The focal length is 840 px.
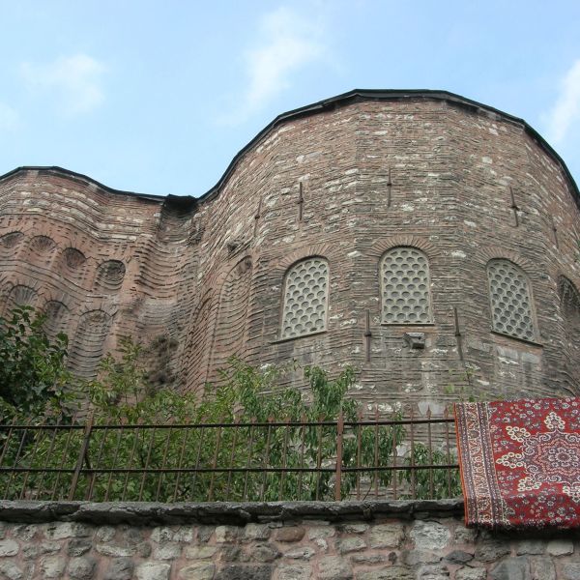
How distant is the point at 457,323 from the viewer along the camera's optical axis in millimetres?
11859

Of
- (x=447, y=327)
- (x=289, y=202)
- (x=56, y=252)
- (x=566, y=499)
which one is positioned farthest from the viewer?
(x=56, y=252)

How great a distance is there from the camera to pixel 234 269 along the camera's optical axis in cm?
1462

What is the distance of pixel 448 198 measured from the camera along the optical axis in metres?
13.5

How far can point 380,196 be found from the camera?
1362cm

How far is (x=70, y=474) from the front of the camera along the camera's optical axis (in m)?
7.59

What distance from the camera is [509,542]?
5848 millimetres

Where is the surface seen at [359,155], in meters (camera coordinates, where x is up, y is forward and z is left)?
(2.32, 14.40, -1.19)

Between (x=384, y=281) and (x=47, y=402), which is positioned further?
(x=384, y=281)

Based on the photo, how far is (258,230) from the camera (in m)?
14.4

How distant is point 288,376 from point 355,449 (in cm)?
406

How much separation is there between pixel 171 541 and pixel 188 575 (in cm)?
31

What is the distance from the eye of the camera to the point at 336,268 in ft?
42.0

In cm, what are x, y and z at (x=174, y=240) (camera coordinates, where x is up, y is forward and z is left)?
(110, 1841, 254)

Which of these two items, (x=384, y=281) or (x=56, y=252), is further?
(x=56, y=252)

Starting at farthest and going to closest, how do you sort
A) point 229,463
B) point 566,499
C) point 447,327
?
point 447,327, point 229,463, point 566,499

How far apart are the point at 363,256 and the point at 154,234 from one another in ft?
22.7

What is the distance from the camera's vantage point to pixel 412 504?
6020 millimetres

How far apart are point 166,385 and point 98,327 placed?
2489 mm

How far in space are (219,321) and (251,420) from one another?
5.39 m

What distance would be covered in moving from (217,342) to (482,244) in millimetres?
4531

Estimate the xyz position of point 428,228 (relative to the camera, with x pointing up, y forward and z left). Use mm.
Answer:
(962, 13117, -2175)

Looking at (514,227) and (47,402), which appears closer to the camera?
(47,402)
